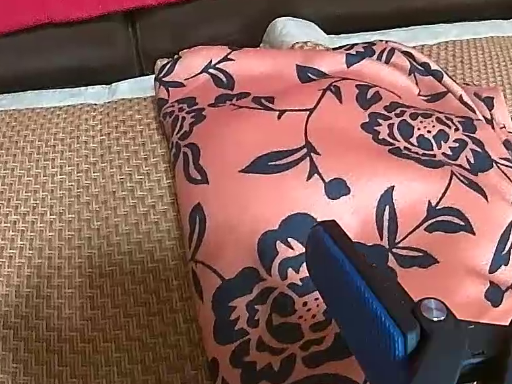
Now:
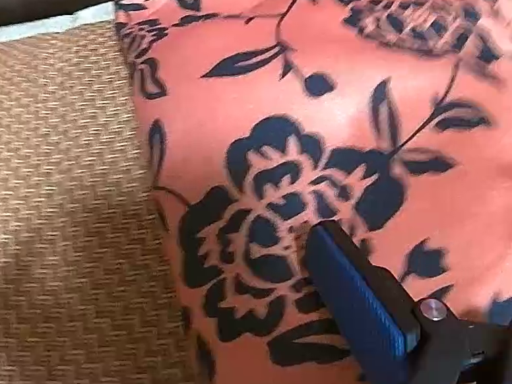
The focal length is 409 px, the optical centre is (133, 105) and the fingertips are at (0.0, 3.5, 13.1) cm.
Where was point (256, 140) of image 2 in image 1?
[283, 232]
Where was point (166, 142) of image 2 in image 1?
[205, 224]
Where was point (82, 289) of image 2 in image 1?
[117, 340]
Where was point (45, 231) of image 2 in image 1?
[85, 289]
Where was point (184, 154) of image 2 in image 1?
[222, 237]
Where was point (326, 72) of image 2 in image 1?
[344, 178]
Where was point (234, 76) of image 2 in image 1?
[268, 174]
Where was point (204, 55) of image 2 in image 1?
[241, 148]
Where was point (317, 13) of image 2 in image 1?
[340, 115]
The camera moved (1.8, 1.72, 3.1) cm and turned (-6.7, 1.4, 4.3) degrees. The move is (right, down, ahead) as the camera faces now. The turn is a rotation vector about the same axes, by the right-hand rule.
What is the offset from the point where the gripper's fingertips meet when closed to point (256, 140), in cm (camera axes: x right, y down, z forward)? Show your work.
In image 1: (283, 232)
Lens distortion: too large to triangulate
Depth by eye ≈ 13.9 cm
Right of the camera = (x - centre x) · depth / focal length = (256 - 133) · 13.9 / 409 = 4.2 cm
Down from the camera = (y - centre y) · depth / focal length = (140 - 105) · 13.9 / 409 = 1.2 cm
From the fingertips = (right, down, depth) - fingertips = (4.2, 1.2, 13.9) - (0.0, 3.5, 13.1) = (4.2, -2.3, 0.8) cm
Between the fingers? no
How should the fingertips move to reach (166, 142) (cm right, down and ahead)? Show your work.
In image 1: (205, 224)
Lens distortion: too large to triangulate
Depth by eye ≈ 16.0 cm
Right of the camera = (x - centre x) · depth / focal length = (166 - 133) · 16.0 / 409 = 1.3 cm
Down from the camera = (y - centre y) · depth / focal length = (142 - 105) · 16.0 / 409 = 1.4 cm
From the fingertips = (right, down, depth) - fingertips = (1.3, 1.4, 16.0) - (0.0, 3.5, 13.1) = (1.3, -2.1, 2.9) cm
Between the fingers? no
